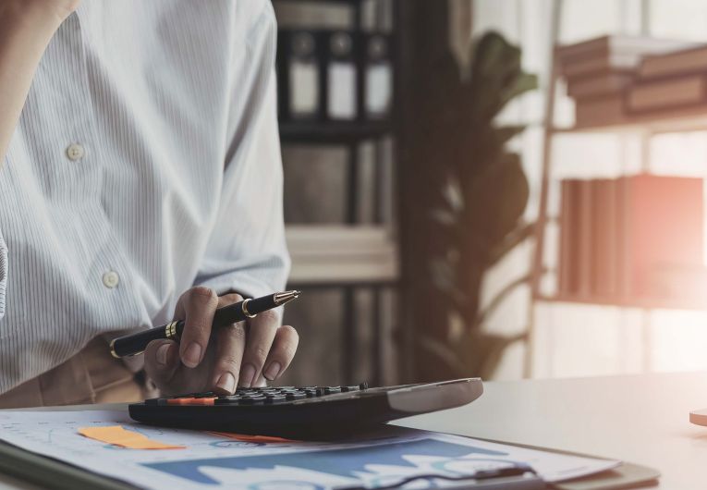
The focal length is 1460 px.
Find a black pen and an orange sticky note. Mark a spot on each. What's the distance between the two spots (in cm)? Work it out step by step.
Black pen: at (218, 321), depth ≈ 95.8 cm
Orange sticky note: at (124, 438), depth ≈ 73.4 cm
Gap in the image plane ≈ 5.4 cm
Depth gap = 95.8 - 73.4 = 22.4 cm
Total distance = sqrt(gap in the image plane^2 + depth gap^2) = sqrt(5.4^2 + 22.4^2) = 23.0 cm
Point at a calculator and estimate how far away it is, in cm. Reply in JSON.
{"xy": [303, 409], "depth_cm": 72.5}
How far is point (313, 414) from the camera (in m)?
0.724
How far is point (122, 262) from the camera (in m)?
1.132
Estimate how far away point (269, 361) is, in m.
1.007
